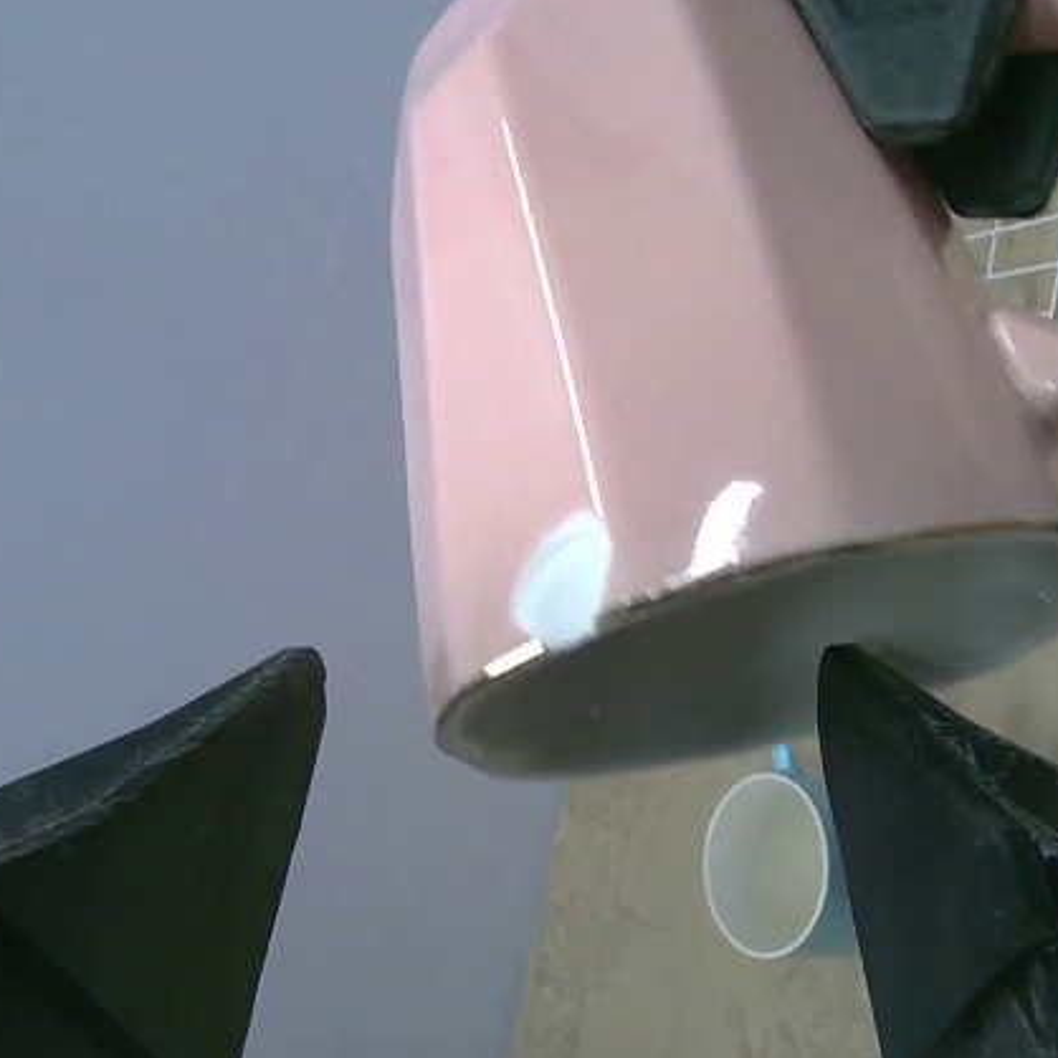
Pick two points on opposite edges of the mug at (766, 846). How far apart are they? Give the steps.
Real size ≈ 8.2 cm
Opposite edges: (752, 776), (788, 955)
Apparent size = √((788 − 752)² + (955 − 776)²) = 183 px
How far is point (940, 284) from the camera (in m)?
0.105
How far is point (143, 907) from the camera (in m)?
0.092
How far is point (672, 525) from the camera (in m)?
0.091
